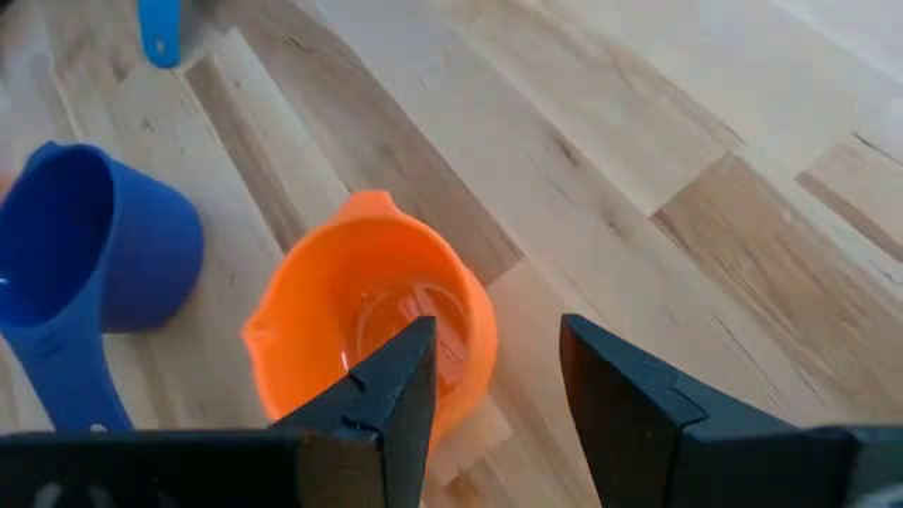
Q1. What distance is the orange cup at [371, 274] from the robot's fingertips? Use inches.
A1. 3.3 in

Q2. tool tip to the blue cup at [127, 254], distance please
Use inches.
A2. 6.8 in

